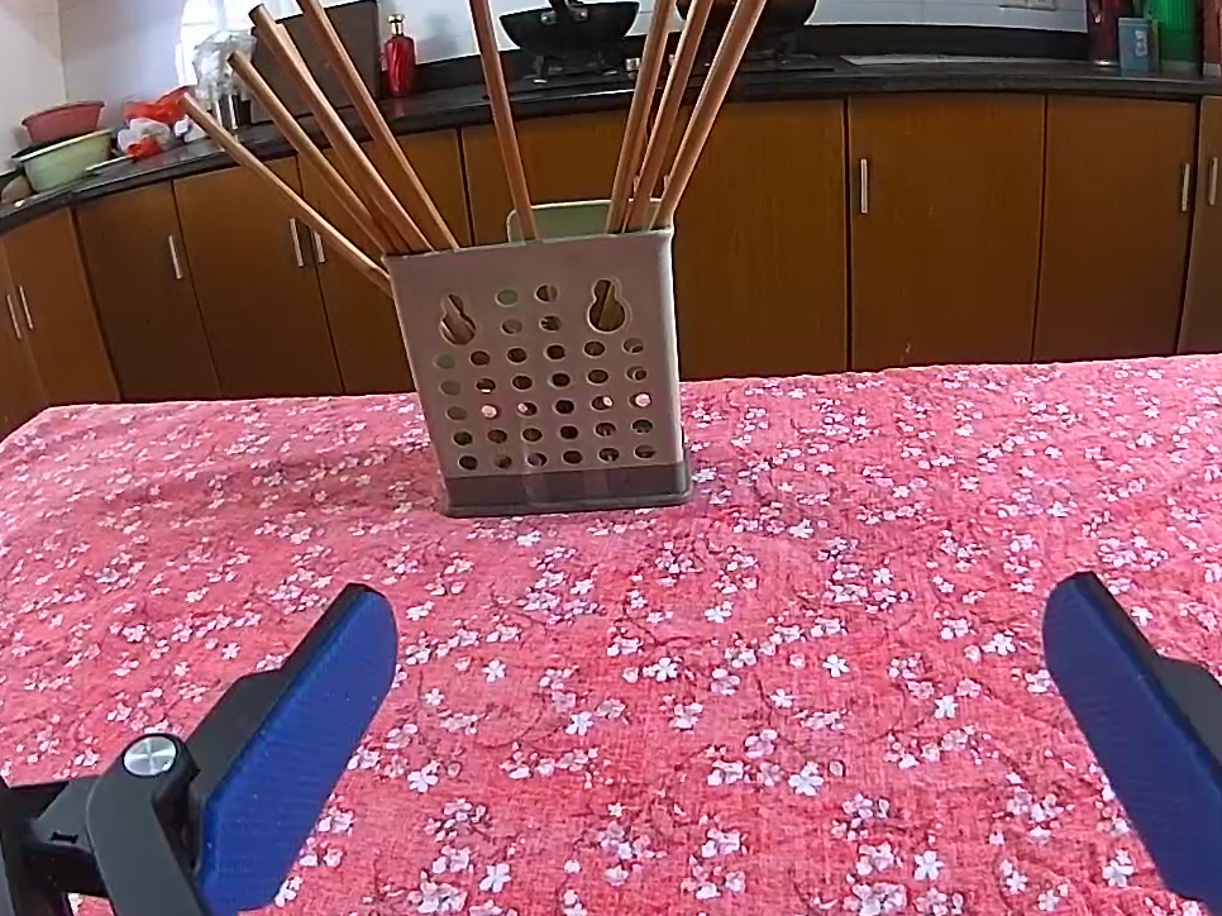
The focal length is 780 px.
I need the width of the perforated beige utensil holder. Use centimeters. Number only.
12.5
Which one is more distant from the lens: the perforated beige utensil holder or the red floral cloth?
perforated beige utensil holder
